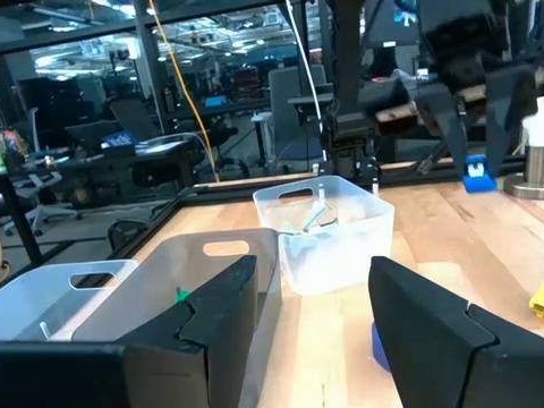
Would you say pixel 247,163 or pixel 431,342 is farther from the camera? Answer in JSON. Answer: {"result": "pixel 247,163"}
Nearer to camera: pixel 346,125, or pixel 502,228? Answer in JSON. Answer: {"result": "pixel 502,228"}
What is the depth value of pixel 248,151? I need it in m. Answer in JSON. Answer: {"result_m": 3.49}
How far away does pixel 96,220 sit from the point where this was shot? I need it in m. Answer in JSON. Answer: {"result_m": 3.70}
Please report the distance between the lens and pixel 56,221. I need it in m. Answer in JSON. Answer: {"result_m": 3.86}
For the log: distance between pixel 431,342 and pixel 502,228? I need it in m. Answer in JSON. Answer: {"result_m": 0.56}
